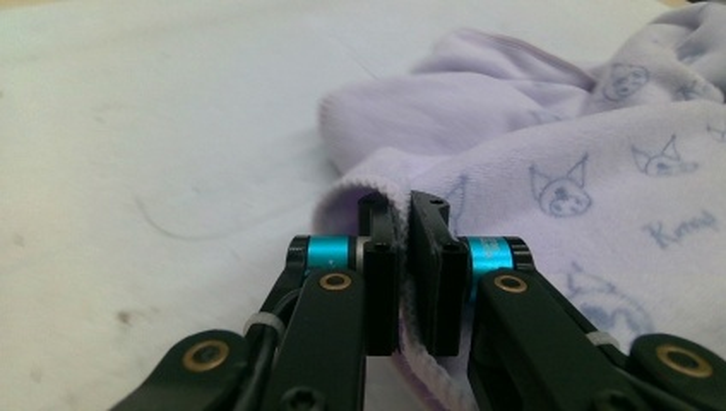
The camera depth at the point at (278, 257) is 15.0cm.
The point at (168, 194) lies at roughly 16.3cm from the camera.
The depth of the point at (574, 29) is 30.2cm.
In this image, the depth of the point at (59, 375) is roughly 11.7cm.
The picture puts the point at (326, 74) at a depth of 22.9cm.
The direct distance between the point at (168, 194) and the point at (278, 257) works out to 5.9cm.
